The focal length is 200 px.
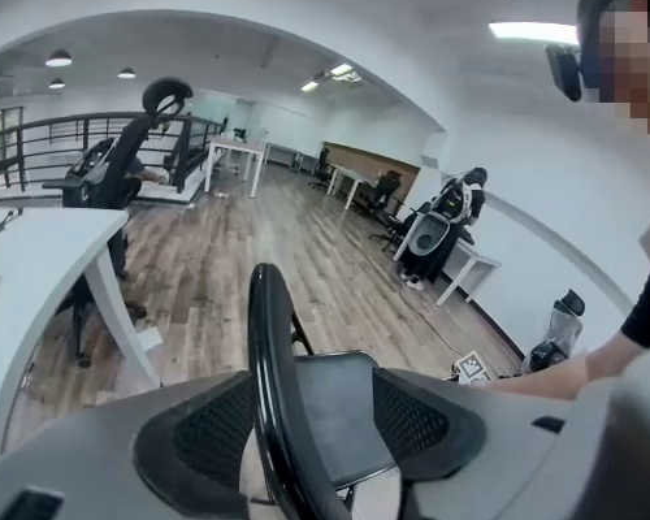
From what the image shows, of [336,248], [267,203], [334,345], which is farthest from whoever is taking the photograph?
[267,203]

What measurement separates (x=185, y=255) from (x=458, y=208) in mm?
2492

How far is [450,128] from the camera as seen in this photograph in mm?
2656

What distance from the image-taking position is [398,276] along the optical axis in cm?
237.2

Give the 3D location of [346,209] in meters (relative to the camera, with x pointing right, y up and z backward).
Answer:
(0.480, 1.119, -4.310)

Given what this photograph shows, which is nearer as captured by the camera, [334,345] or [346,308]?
[334,345]

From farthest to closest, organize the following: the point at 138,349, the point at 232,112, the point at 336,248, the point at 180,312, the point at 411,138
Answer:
the point at 232,112 → the point at 411,138 → the point at 336,248 → the point at 180,312 → the point at 138,349

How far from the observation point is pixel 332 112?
5.930 metres

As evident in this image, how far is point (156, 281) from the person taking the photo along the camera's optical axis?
3.383 feet

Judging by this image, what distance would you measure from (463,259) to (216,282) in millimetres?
3223

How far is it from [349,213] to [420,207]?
1.471m

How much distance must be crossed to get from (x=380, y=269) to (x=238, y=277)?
5.373ft

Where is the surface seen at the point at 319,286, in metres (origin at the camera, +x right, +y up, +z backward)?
(-0.049, -0.227, -1.650)

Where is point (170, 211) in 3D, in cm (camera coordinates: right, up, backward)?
(-170.0, 57.5, -180.3)

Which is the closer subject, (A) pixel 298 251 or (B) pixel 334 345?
(B) pixel 334 345

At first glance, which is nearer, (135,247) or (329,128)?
(135,247)

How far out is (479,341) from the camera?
1.742m

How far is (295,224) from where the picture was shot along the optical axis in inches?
103.95

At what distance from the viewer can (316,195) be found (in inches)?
180.38

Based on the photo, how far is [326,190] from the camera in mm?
5534

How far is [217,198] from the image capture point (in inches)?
98.76

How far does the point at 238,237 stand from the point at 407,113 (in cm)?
429.5

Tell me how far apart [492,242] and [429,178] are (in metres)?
1.564
